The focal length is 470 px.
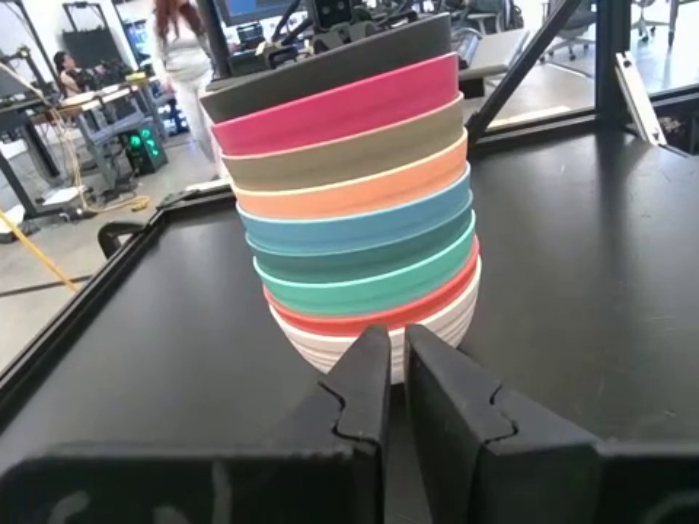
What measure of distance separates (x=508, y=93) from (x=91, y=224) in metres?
3.906

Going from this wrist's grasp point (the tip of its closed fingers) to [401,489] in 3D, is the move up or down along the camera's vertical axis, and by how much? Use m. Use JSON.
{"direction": "down", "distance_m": 0.109}

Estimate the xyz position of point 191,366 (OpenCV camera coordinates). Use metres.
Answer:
(-0.138, 0.091, 0.411)

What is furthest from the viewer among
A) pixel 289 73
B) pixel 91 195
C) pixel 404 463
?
pixel 91 195

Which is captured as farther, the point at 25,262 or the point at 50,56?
the point at 50,56

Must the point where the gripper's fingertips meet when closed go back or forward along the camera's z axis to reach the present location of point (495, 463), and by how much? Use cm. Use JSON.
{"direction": "back", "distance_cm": 5.4}

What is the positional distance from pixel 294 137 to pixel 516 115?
734mm

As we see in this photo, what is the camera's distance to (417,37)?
0.220 metres

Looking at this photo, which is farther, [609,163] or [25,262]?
[25,262]

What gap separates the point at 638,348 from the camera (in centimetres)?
31.2

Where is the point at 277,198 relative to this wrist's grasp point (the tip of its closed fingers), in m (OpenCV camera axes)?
(-0.048, -0.053, 0.137)

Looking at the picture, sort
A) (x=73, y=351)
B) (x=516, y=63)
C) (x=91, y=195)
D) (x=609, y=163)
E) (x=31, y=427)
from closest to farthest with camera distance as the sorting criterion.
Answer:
1. (x=31, y=427)
2. (x=73, y=351)
3. (x=609, y=163)
4. (x=516, y=63)
5. (x=91, y=195)

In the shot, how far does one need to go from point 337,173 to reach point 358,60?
53mm

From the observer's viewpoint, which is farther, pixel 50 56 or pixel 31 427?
pixel 50 56

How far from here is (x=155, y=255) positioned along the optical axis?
657 mm

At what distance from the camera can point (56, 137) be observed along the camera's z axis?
4.435m

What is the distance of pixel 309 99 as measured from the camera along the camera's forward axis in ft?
0.715

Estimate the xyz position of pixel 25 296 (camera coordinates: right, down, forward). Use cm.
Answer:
(-197.5, 20.9, 285.8)

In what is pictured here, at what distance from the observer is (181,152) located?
17.401 feet

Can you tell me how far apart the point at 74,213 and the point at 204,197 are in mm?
3864

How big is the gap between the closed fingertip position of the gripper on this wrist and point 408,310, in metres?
0.164

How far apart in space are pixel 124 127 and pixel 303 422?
205.33 inches

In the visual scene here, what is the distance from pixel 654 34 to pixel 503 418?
18.088 ft

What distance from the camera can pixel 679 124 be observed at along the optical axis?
70.2 centimetres

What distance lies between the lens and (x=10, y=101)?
12.701ft

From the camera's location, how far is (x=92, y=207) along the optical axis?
13.727ft

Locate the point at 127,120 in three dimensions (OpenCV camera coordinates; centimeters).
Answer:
(-225.3, -143.9, 478.2)
